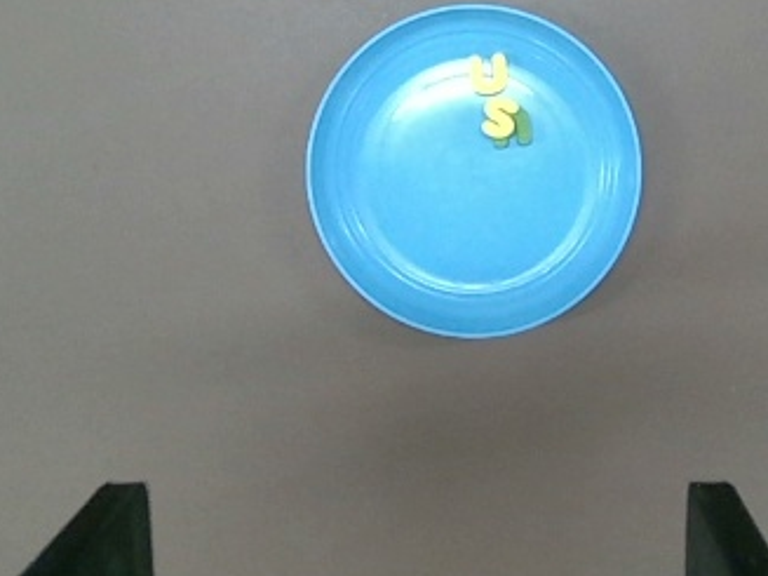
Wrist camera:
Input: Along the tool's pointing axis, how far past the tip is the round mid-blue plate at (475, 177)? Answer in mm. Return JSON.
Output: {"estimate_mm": 395}
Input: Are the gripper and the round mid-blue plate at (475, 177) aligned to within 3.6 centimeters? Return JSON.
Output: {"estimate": true}
